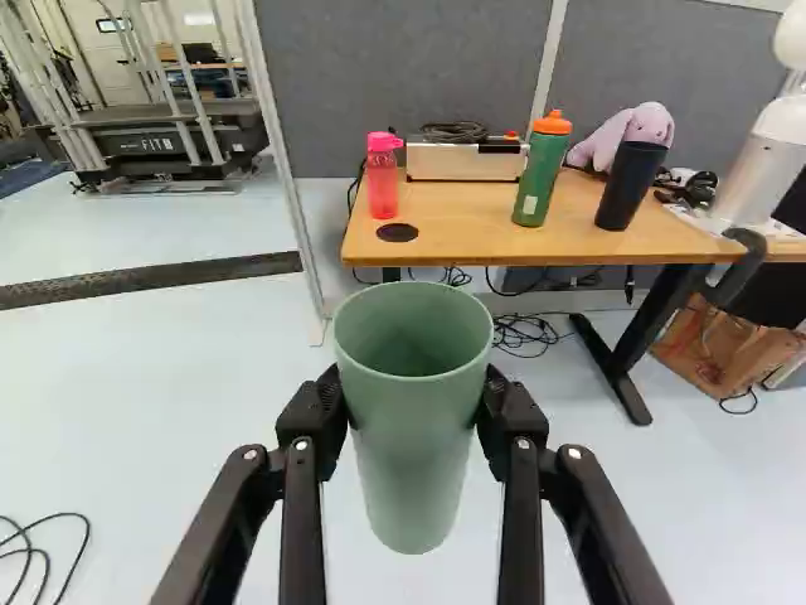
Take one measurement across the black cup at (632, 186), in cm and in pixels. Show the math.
True size ~ 7.4 cm
Edge pixels: (609, 179), (646, 191)
Size in the image = sqrt((646 - 609)**2 + (191 - 179)**2) = 39 px
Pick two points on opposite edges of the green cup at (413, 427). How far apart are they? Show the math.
True size ~ 16.6 cm
Edge pixels: (413, 282), (413, 553)
Size in the image = 553 - 282 = 271 px
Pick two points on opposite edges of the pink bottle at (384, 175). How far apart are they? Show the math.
True size ~ 6.3 cm
Edge pixels: (366, 174), (396, 176)
Size in the image = sqrt((396 - 366)**2 + (176 - 174)**2) = 30 px
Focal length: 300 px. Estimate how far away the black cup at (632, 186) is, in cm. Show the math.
Distance = focal length * true size / size in the image = 300 * 7.4 / 39 = 56.9 cm
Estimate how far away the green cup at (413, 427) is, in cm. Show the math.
Distance = focal length * true size / size in the image = 300 * 16.6 / 271 = 18.4 cm
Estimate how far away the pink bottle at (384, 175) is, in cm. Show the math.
Distance = focal length * true size / size in the image = 300 * 6.3 / 30 = 63.0 cm
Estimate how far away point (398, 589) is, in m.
0.686
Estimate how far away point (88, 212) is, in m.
2.374
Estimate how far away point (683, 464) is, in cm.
94.3
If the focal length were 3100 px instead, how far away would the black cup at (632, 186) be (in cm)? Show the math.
Distance = focal length * true size / size in the image = 3100 * 7.4 / 39 = 588.2 cm
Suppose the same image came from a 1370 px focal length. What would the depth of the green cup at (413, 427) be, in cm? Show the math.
Distance = focal length * true size / size in the image = 1370 * 16.6 / 271 = 83.9 cm
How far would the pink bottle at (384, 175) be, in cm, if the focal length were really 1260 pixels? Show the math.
Distance = focal length * true size / size in the image = 1260 * 6.3 / 30 = 264.6 cm
